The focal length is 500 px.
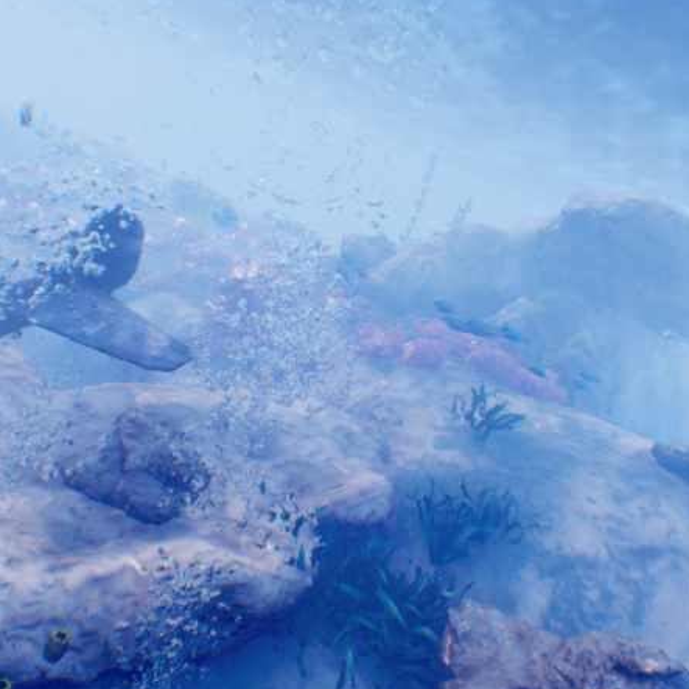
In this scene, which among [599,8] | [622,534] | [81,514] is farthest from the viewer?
[599,8]

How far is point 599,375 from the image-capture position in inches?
705

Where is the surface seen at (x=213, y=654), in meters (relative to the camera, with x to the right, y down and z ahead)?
(-1.42, 3.35, 5.71)

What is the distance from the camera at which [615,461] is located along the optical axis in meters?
11.0

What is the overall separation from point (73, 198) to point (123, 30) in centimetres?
3773

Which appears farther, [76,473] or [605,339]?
[605,339]

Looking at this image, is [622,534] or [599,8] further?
[599,8]

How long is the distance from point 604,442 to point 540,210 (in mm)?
53761

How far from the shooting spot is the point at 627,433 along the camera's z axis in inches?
529

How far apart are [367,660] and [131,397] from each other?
520cm

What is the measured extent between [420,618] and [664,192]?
32.2 metres

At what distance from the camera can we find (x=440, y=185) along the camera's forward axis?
7483 cm

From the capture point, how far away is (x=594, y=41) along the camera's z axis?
15.3 m

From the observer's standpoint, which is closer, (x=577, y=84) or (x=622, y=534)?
(x=622, y=534)

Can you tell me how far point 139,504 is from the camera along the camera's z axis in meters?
6.24

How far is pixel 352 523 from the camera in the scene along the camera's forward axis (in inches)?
308

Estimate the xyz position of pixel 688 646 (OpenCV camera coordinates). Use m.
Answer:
(5.16, 4.49, 7.81)

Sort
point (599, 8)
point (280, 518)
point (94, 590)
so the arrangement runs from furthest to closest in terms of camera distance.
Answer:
point (599, 8)
point (280, 518)
point (94, 590)

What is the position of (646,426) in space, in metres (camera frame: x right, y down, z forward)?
(16.02, 4.28, 26.75)

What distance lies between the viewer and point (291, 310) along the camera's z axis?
1726cm

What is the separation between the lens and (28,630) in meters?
4.67

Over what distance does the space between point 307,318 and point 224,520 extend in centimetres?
967

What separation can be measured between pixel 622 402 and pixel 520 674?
22570mm
